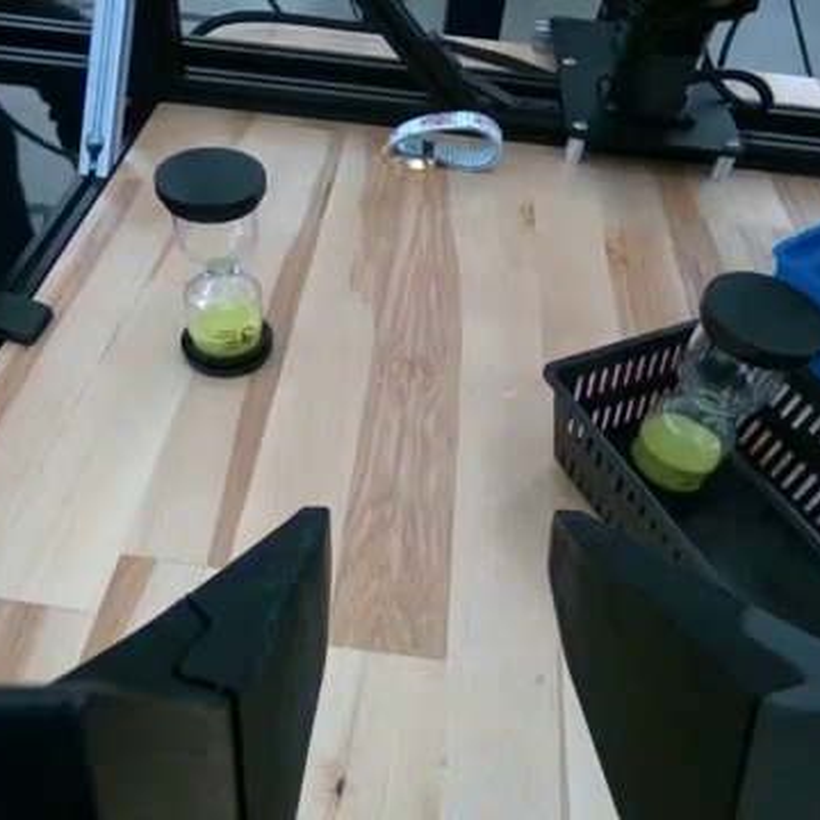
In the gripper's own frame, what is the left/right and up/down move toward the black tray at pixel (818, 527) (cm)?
Go 18.3 cm to the right and 10.3 cm down.

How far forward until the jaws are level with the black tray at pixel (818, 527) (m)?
Roughly 0.188 m ahead of the tips.

